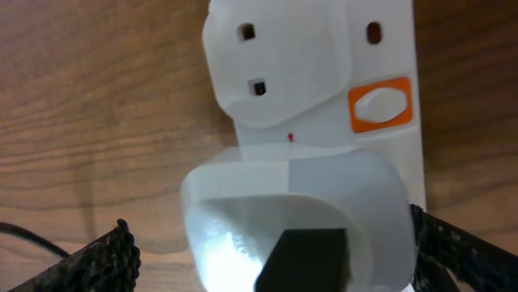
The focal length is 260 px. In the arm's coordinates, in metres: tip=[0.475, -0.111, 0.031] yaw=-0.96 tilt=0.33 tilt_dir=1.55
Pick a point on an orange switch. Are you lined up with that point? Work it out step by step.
Orange switch: pixel (380, 104)
Spot straight below the gripper: (256, 241)
Gap right in the image: about 0.038 m
Gap up in the image: about 0.049 m
Image right, in the arm's axes = (cos(yaw), sin(yaw)) = (cos(-0.96), sin(-0.96)) = (0.574, -0.819)
Image up, in the arm's axes = (-sin(yaw), cos(yaw)) = (0.819, 0.574)
Move = gap right * image right + gap up * image up = 0.038 * (0.574, -0.819) + 0.049 * (0.819, 0.574) = (0.062, -0.003) m
New position = tip + move = (0.475, -0.111) + (0.062, -0.003) = (0.537, -0.114) m
Length of the move = sqrt(0.062^2 + (-0.003)^2) = 0.062 m
Lined up (within 0.02 m)? 0.062 >= 0.02, so no
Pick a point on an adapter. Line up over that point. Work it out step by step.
Adapter: pixel (291, 203)
Spot straight below the gripper: (256, 241)
Gap right in the image: about 0.015 m
Gap up in the image: about 0.026 m
Image right, in the arm's axes = (cos(yaw), sin(yaw)) = (cos(-0.96), sin(-0.96)) = (0.574, -0.819)
Image up, in the arm's axes = (-sin(yaw), cos(yaw)) = (0.819, 0.574)
Move = gap right * image right + gap up * image up = 0.015 * (0.574, -0.819) + 0.026 * (0.819, 0.574) = (0.030, 0.003) m
New position = tip + move = (0.475, -0.111) + (0.030, 0.003) = (0.505, -0.108) m
Length of the move = sqrt(0.030^2 + 0.003^2) = 0.030 m
Lined up already (within 0.02 m)? 0.030 >= 0.02, so no
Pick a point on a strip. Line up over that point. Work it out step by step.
Strip: pixel (388, 49)
Spot straight below the gripper: (256, 241)
Gap right in the image: about 0.039 m
Gap up in the image: about 0.067 m
Image right, in the arm's axes = (cos(yaw), sin(yaw)) = (cos(-0.96), sin(-0.96)) = (0.574, -0.819)
Image up, in the arm's axes = (-sin(yaw), cos(yaw)) = (0.819, 0.574)
Move = gap right * image right + gap up * image up = 0.039 * (0.574, -0.819) + 0.067 * (0.819, 0.574) = (0.077, 0.007) m
New position = tip + move = (0.475, -0.111) + (0.077, 0.007) = (0.552, -0.104) m
Length of the move = sqrt(0.077^2 + 0.007^2) = 0.077 m
Lined up already (within 0.02 m)? 0.077 >= 0.02, so no
